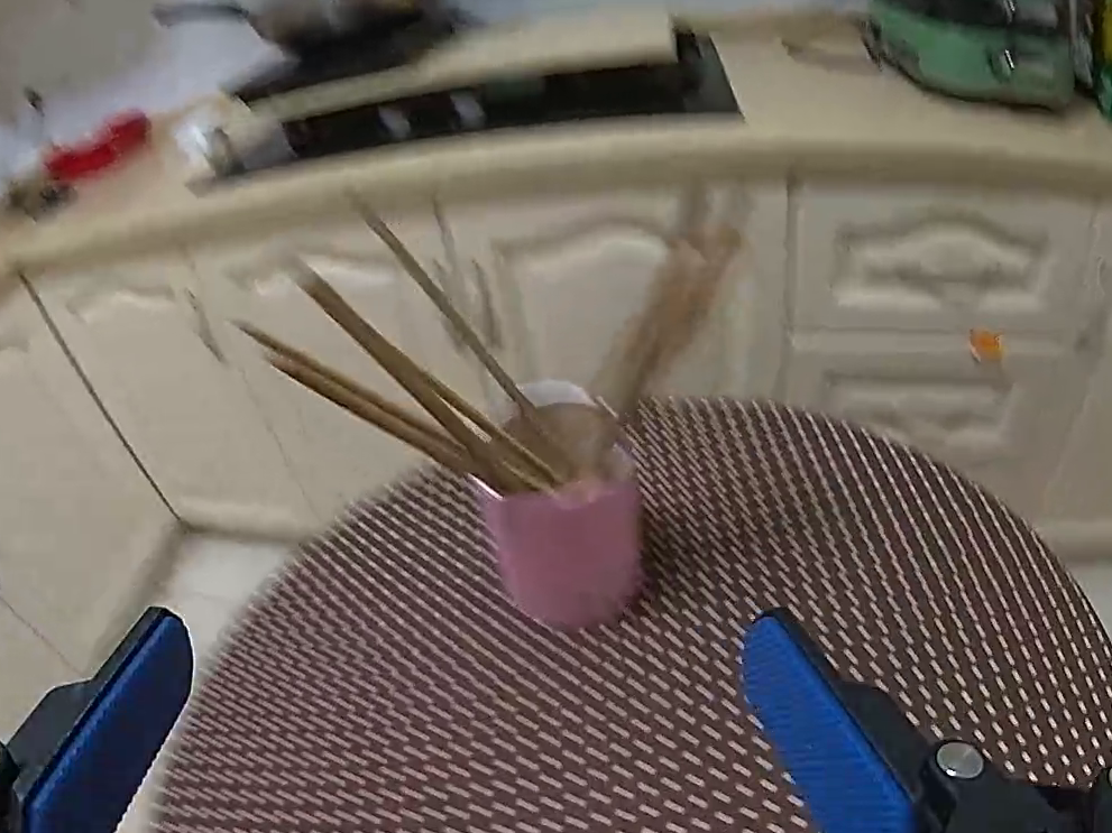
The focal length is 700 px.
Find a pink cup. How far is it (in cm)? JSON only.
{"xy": [570, 548], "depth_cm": 32.2}
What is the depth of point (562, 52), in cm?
73.1
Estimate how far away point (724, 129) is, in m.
0.65
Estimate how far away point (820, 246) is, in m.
0.67
